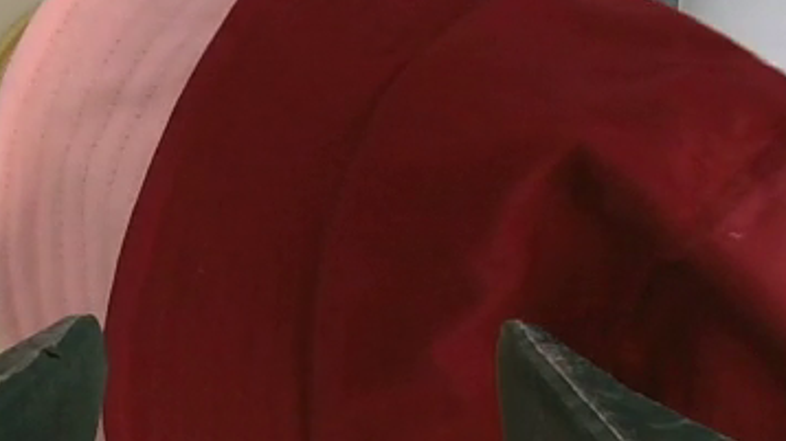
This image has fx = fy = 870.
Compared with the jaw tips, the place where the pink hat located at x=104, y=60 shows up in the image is higher.
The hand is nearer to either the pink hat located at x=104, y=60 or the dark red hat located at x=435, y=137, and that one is the dark red hat.
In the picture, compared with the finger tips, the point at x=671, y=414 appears lower.
